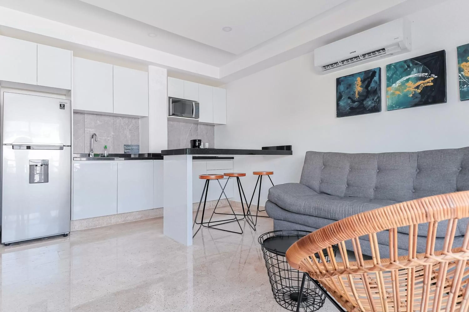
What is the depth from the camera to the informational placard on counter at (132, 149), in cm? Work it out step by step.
Opposite edges: (123, 149), (139, 149)
Physical size across the line of sight ~ 26.9 cm
Apparent size = 139 - 123 = 16 px
Focal length ~ 260 px
Distance = focal length * physical size / apparent size = 260 * 26.9 / 16 = 437.1 cm
